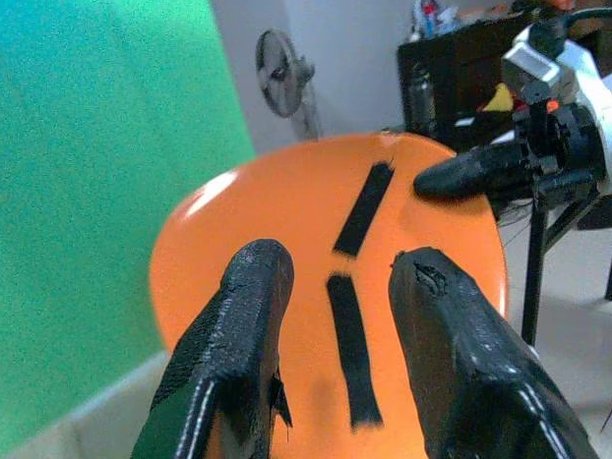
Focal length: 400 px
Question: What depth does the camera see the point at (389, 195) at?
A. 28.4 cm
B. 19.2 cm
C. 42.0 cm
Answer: A. 28.4 cm

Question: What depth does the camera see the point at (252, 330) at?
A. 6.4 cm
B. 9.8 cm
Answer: A. 6.4 cm

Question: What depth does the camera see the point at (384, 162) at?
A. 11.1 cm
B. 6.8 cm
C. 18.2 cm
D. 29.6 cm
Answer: D. 29.6 cm

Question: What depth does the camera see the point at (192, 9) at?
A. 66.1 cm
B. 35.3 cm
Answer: B. 35.3 cm

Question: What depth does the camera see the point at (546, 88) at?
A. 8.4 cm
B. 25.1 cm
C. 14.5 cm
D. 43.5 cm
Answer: B. 25.1 cm

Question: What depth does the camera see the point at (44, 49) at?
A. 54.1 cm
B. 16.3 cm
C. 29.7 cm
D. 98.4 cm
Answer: C. 29.7 cm

